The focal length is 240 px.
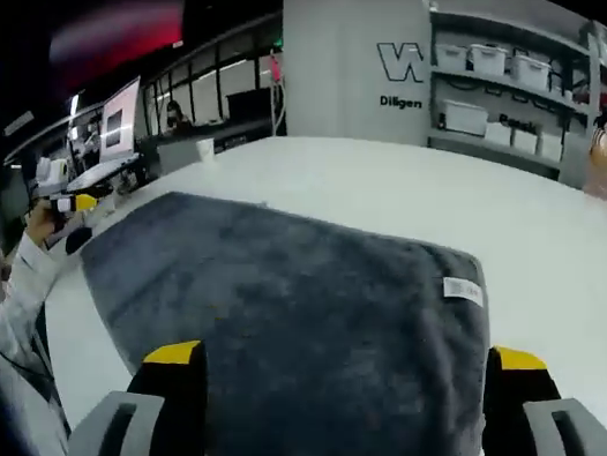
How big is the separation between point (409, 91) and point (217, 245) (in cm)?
258.4

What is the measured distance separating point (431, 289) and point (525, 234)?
0.876 feet

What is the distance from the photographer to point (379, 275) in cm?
26.2

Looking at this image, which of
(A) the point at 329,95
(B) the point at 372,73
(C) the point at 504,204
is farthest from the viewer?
(A) the point at 329,95

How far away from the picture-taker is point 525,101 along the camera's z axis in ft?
4.598

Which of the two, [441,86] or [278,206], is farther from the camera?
[441,86]

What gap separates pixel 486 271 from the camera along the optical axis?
0.797 ft

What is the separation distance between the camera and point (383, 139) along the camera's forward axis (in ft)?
8.208

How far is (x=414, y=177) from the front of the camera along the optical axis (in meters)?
0.552

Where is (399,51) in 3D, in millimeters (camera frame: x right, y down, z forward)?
(926, -1890, 1933)

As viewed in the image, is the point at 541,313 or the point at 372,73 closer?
the point at 541,313

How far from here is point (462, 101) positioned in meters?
1.835

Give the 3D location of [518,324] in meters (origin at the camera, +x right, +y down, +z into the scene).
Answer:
(0.221, 0.102, 0.166)

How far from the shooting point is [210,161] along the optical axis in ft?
2.962

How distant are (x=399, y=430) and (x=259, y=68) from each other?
172.42 inches

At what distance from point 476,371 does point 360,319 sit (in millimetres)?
119

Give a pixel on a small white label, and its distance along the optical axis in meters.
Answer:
(462,289), 0.221 meters

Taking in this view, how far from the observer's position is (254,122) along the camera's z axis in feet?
8.718
